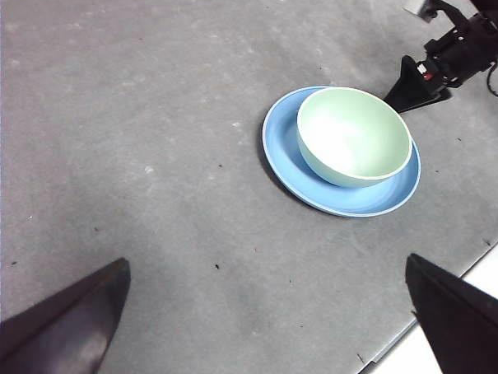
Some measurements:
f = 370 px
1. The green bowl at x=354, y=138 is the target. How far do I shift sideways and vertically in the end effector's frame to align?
right 0.110 m; down 0.055 m
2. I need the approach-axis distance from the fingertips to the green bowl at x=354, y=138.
0.374 m
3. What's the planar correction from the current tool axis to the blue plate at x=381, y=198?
right 0.131 m; down 0.109 m
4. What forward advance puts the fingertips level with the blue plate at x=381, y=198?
0.301 m
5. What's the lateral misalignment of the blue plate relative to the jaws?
right 0.131 m
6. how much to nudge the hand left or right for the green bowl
right 0.110 m
